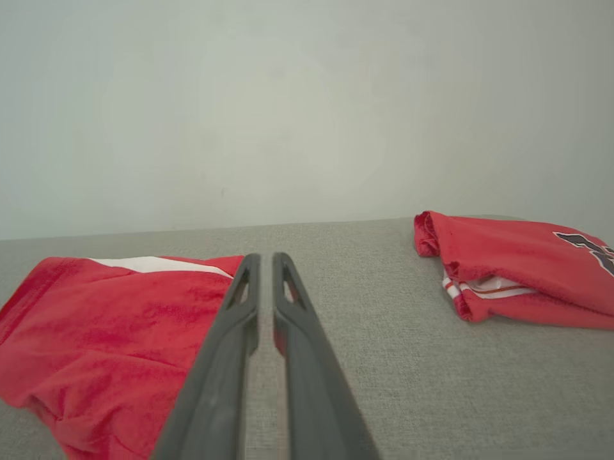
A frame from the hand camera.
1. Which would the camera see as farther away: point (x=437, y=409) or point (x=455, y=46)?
point (x=455, y=46)
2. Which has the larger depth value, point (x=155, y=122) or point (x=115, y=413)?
point (x=155, y=122)
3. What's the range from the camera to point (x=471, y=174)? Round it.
0.59 m
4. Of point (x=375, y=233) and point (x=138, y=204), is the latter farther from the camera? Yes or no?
yes
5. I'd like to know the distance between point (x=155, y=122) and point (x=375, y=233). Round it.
0.44 m
